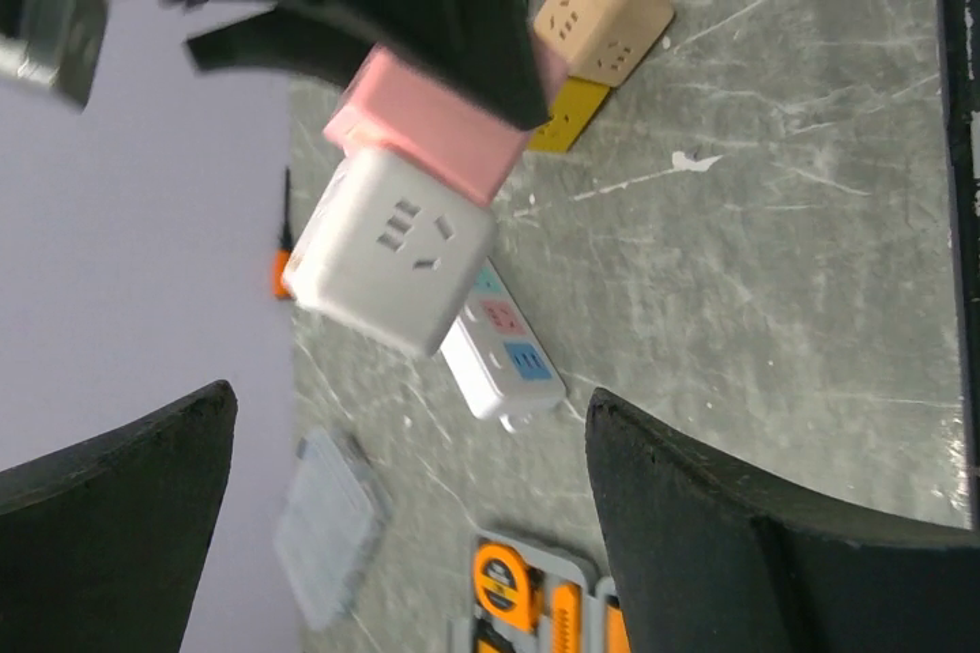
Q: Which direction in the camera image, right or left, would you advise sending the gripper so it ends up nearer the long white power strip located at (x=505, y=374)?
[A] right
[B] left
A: A
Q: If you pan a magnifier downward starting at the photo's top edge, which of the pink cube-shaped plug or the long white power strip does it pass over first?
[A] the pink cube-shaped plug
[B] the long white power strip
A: A
